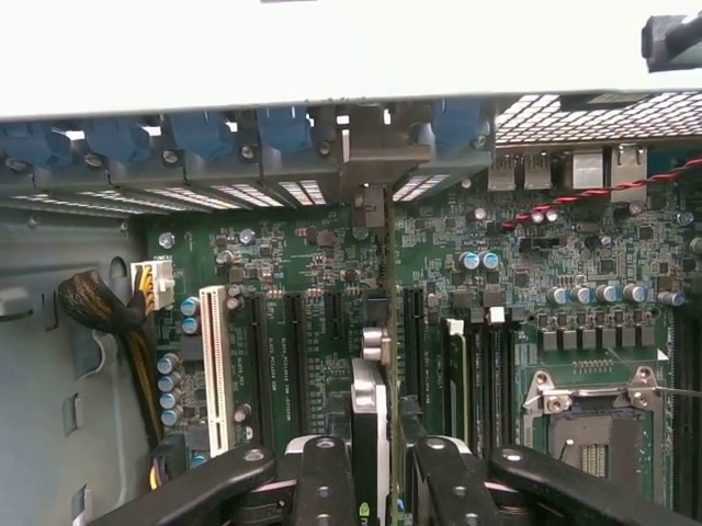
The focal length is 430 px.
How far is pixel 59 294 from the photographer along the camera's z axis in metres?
0.158

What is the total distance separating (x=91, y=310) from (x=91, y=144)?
0.079 m

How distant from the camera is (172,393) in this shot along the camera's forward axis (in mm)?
223

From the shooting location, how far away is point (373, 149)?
0.373 ft

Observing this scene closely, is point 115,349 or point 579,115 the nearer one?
point 579,115

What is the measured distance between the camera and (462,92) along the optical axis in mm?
73

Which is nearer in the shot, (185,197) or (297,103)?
(297,103)

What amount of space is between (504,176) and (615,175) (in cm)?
4.8

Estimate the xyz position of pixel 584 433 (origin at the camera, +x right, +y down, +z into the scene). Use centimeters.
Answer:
(12.5, 8.8, 22.9)

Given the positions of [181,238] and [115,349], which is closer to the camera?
[115,349]

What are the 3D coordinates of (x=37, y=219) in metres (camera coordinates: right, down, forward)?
(-0.112, -0.018, 0.154)

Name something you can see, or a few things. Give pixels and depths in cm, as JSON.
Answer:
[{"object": "gpu", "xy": [371, 411], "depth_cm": 13.4}, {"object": "green motherboard", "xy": [614, 263], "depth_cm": 22.5}]

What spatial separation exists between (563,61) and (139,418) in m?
0.234

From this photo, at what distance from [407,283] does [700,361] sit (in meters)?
0.162

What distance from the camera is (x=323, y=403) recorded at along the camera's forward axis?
0.229m

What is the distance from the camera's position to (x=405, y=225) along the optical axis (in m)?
0.224

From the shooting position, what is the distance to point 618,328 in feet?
0.731

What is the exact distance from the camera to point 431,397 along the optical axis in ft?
0.749
